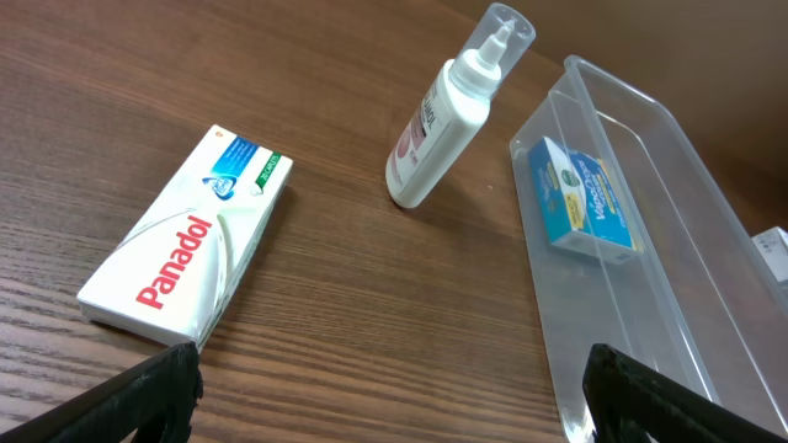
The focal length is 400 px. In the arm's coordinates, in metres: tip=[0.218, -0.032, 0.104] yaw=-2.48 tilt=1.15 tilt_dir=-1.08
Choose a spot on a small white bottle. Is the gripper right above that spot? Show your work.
Small white bottle: pixel (452, 112)
Spot straight below the gripper: below the image
Offset right in the image ≈ 0.049 m
Offset up in the image ≈ 0.161 m
Image right, in the arm's axes = (cos(yaw), sin(yaw)) = (cos(-2.48), sin(-2.48)) = (-0.789, -0.614)
Image up, in the arm's axes = (-sin(yaw), cos(yaw)) = (0.614, -0.789)
Move = offset right × image right + offset up × image up = 0.049 × (-0.789, -0.614) + 0.161 × (0.614, -0.789) = (0.060, -0.157) m
Target = tip + move = (0.218, -0.032) + (0.060, -0.157) = (0.278, -0.189) m
Distance to move = √(0.060² + (-0.157)²) = 0.168 m
Lined up (within 0.02 m)? 0.168 ≥ 0.02, so no
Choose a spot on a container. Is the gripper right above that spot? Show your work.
Container: pixel (649, 295)
Spot straight below the gripper: below the image
Offset right in the image ≈ 0.168 m
Offset up in the image ≈ 0.071 m
Image right, in the arm's axes = (cos(yaw), sin(yaw)) = (cos(-2.48), sin(-2.48)) = (-0.789, -0.614)
Image up, in the arm's axes = (-sin(yaw), cos(yaw)) = (0.614, -0.789)
Move = offset right × image right + offset up × image up = 0.168 × (-0.789, -0.614) + 0.071 × (0.614, -0.789) = (-0.089, -0.159) m
Target = tip + move = (0.218, -0.032) + (-0.089, -0.159) = (0.129, -0.191) m
Distance to move = √((-0.089)² + (-0.159)²) = 0.182 m
Lined up (within 0.02 m)? 0.182 ≥ 0.02, so no
